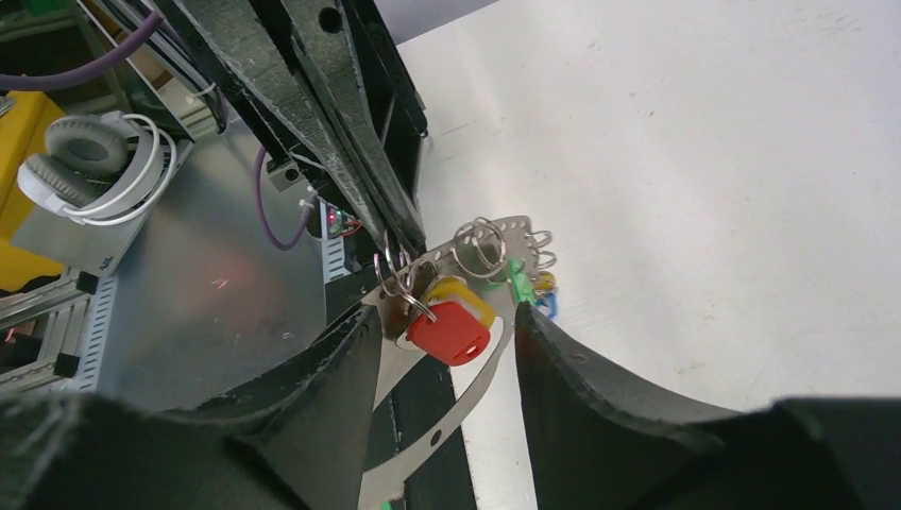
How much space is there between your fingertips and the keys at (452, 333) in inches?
0.3 in

